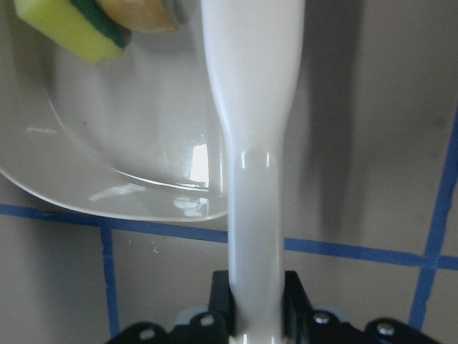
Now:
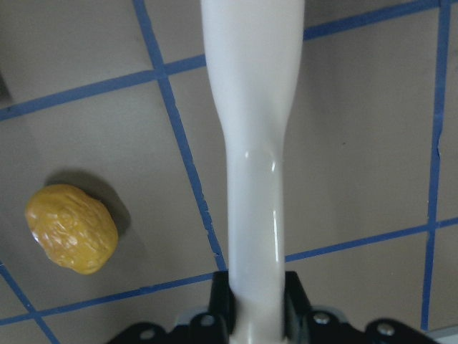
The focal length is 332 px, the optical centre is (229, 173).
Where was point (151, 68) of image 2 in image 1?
[421, 254]
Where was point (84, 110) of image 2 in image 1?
[310, 266]
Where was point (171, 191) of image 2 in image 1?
out of view
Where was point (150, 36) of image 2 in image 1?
[442, 222]
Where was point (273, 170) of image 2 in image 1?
moved
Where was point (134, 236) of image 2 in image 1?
out of view
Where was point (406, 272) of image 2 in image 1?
out of view
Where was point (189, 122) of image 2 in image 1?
[434, 326]
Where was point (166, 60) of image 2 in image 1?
[446, 253]
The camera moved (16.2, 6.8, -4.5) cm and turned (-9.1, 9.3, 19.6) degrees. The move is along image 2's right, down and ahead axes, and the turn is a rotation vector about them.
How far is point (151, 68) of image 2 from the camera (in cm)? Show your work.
Same point in image 1: (421, 254)
Lens distortion: small
With the camera's turn undone = (421, 254) rotated by (9.1, -9.3, -19.6) degrees = (360, 143)
Parallax in x = 360 - 151 = 209 px
Pixels from centre = 360 - 229 = 131 px
Depth = (focal length * move right - pixels from centre * move ahead) / parallax = (332 * 16.2 - 131 * (-4.5)) / 209 = (5378.4 - (-589.5)) / 209 = 5967.9 / 209 = 28.6 cm
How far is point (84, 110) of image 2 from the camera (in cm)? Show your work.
Same point in image 1: (310, 266)
Lens distortion: small
With the camera's turn undone = (310, 266) rotated by (9.1, -9.3, -19.6) degrees = (270, 188)
Parallax in x = 270 - 84 = 186 px
Pixels from centre = 270 - 229 = 41 px
Depth = (focal length * move right - pixels from centre * move ahead) / parallax = (332 * 16.2 - 41 * (-4.5)) / 186 = (5378.4 - (-184.5)) / 186 = 5562.9 / 186 = 29.9 cm
